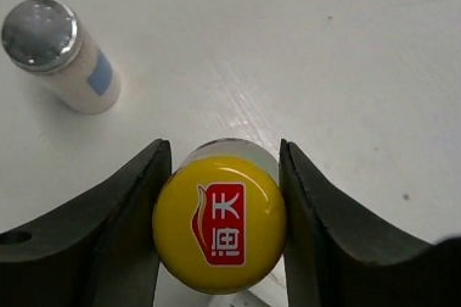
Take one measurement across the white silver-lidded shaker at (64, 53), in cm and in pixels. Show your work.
True size ≈ 5.7 cm
Edges: (41, 83), (84, 28)
Size in the image = sqrt((84 - 41)^2 + (83 - 28)^2) = 70 px
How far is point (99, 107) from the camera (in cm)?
47.9
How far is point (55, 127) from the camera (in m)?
0.487
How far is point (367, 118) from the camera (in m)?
0.503
